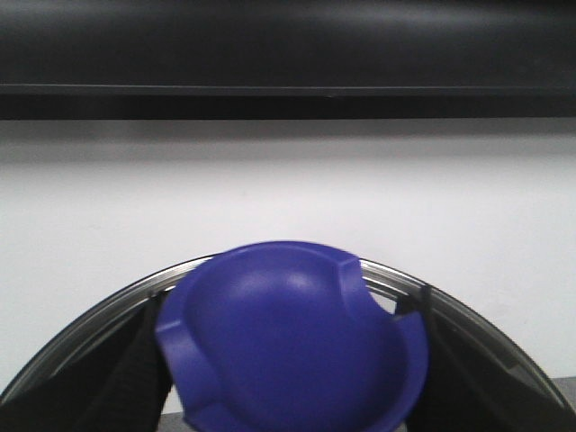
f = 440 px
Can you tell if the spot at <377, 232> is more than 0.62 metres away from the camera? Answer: No.
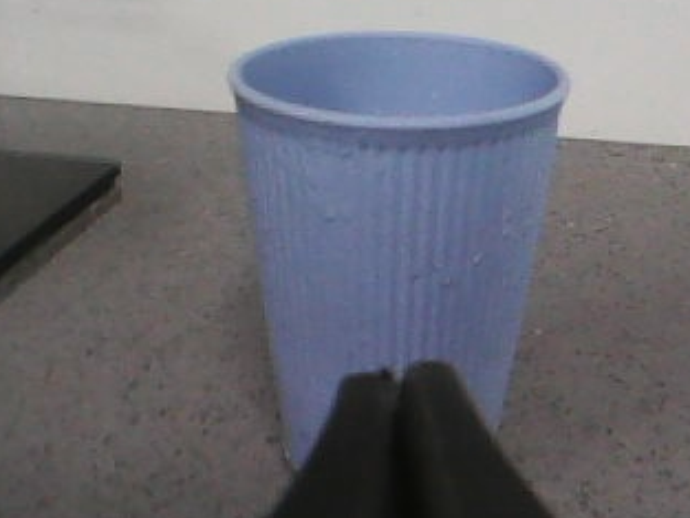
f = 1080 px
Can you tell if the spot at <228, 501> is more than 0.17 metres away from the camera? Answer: Yes.
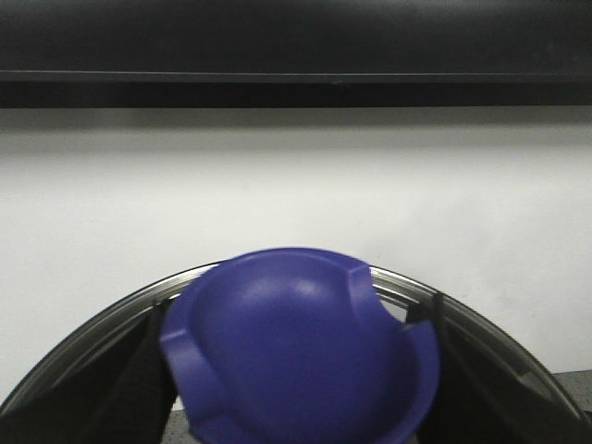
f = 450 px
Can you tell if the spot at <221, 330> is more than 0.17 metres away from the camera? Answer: No.
